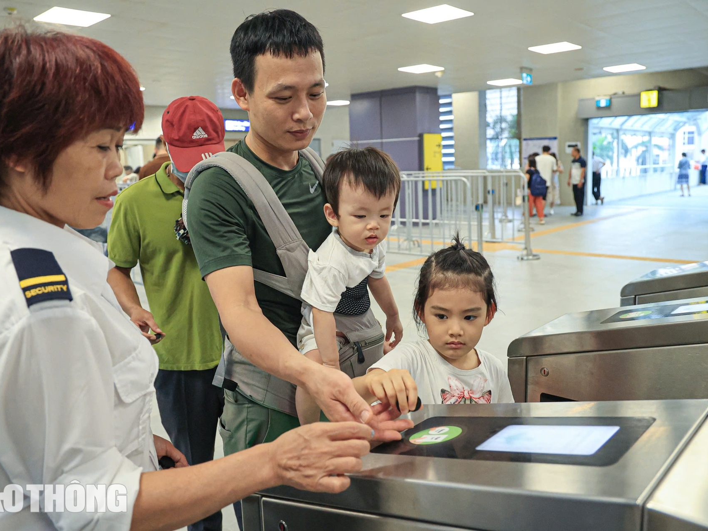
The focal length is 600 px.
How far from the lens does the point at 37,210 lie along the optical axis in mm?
830

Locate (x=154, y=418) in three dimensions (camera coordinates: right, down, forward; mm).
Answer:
(-1112, 856, 3338)

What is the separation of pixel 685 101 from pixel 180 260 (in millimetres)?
14638

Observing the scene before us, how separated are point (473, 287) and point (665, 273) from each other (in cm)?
141

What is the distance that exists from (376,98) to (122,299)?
11787 millimetres

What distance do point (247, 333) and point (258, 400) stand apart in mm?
286

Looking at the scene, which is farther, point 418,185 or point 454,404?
point 418,185

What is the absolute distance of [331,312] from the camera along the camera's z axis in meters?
1.36

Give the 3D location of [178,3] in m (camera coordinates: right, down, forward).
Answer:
(-1.66, -2.48, 5.67)

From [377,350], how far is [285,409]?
0.31 metres

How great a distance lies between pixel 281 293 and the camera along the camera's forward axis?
139cm

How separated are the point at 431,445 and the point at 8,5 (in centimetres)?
607

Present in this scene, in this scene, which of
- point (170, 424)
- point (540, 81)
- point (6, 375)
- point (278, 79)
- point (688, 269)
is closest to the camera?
point (6, 375)

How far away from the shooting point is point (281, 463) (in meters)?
0.86

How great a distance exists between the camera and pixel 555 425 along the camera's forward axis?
1.01 meters

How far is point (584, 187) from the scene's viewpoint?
44.4 feet

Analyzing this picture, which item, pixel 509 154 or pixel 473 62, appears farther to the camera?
pixel 509 154

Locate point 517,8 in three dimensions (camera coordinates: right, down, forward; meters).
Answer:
(1.75, -2.76, 6.49)

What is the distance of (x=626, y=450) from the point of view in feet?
2.81

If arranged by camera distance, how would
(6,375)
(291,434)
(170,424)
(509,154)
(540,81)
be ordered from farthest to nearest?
1. (509,154)
2. (540,81)
3. (170,424)
4. (291,434)
5. (6,375)

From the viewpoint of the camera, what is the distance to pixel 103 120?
0.81m

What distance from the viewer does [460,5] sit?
6.25 meters
